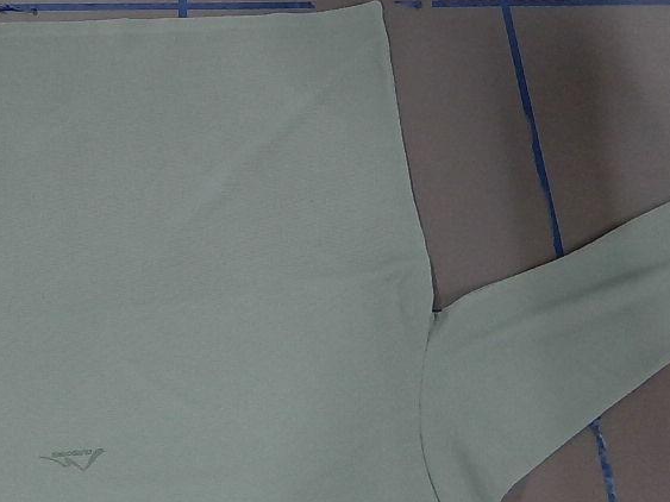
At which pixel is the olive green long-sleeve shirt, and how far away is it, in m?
(170, 361), 0.810 m
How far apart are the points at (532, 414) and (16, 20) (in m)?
0.718
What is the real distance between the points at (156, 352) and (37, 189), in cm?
22.4
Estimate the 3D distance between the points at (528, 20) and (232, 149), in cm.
41.6
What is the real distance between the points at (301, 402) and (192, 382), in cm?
10.8
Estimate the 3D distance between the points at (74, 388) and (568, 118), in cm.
63.4
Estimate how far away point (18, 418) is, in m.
0.786
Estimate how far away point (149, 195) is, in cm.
88.7
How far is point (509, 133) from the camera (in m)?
0.950
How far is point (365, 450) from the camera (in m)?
0.780
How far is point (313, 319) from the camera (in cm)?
83.4
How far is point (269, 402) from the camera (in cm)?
79.1
